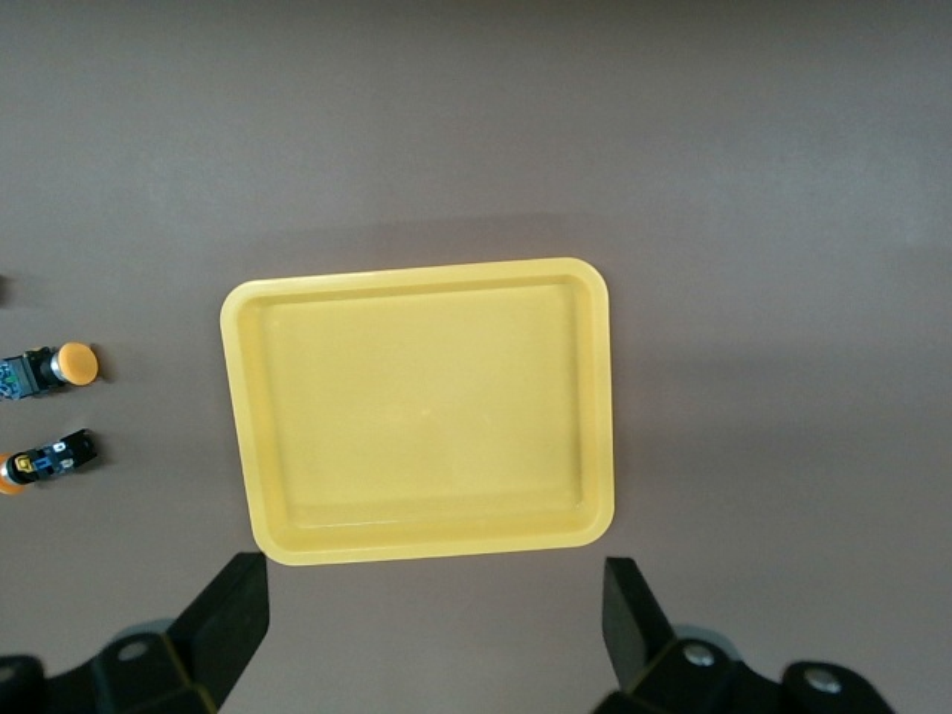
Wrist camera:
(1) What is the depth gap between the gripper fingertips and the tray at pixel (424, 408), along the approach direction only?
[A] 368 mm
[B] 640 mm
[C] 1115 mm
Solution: A
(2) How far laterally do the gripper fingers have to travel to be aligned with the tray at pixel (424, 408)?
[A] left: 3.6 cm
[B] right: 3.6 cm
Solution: A
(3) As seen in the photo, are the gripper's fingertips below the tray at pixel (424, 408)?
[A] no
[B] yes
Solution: B
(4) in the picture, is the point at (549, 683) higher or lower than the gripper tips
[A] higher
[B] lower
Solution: B
